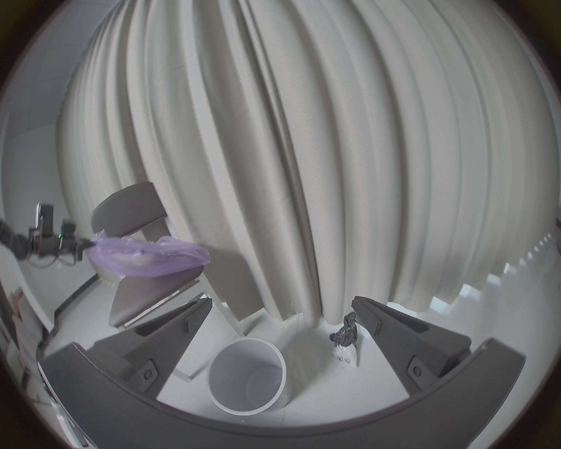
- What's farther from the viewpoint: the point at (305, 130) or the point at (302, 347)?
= point at (302, 347)
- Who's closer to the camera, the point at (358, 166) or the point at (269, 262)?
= point at (358, 166)
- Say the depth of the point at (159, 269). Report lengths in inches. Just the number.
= 15.3
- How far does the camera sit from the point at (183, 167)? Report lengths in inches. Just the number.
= 17.1
